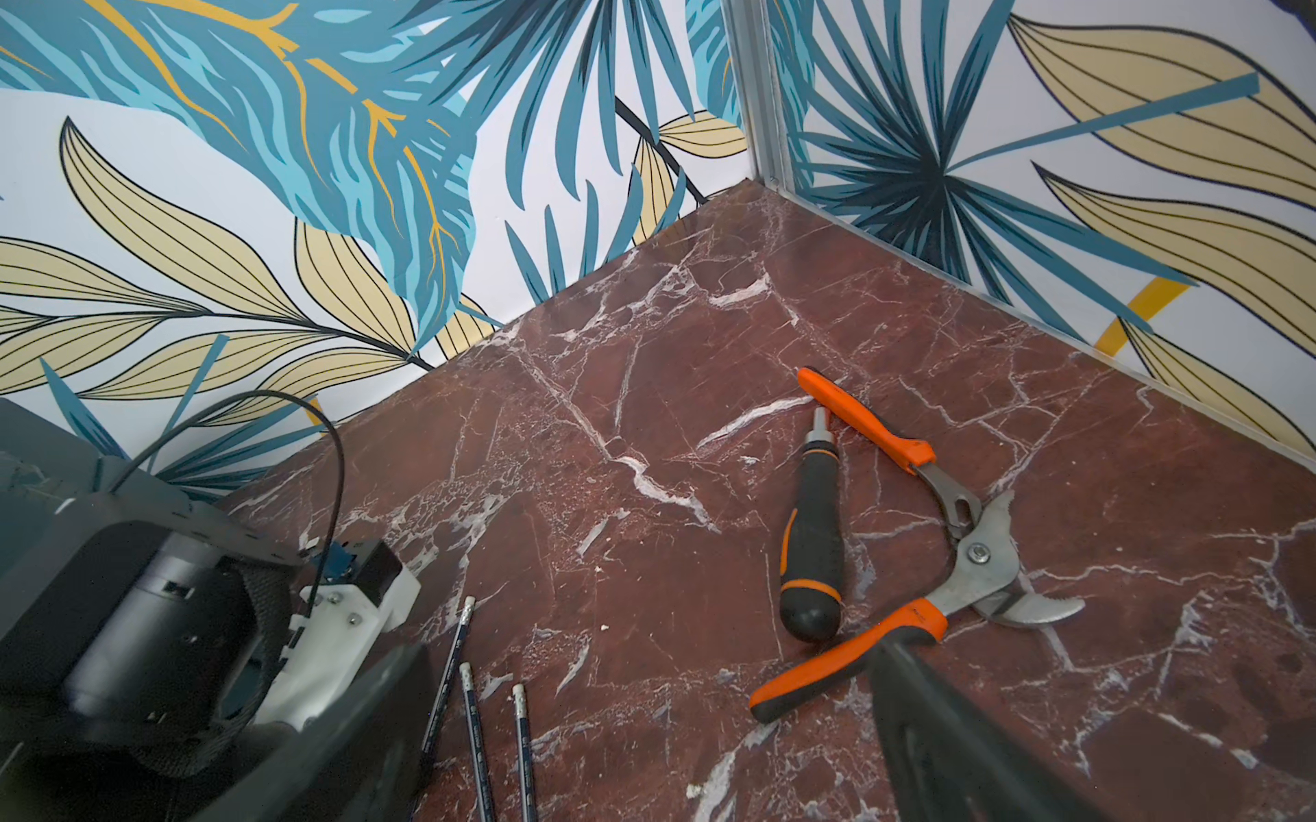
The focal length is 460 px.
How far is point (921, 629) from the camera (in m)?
0.24
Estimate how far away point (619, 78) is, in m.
0.53
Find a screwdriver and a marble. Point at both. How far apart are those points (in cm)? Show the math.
Screwdriver: pixel (811, 540), depth ≈ 26.8 cm
Marble: pixel (573, 475), depth ≈ 40.9 cm
Gap across the image ≈ 16.1 cm
Depth gap = 40.9 - 26.8 = 14.1 cm
Straight-line distance = sqrt(gap across the image^2 + depth gap^2) = sqrt(16.1^2 + 14.1^2) = 21.4 cm
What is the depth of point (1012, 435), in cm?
29.8
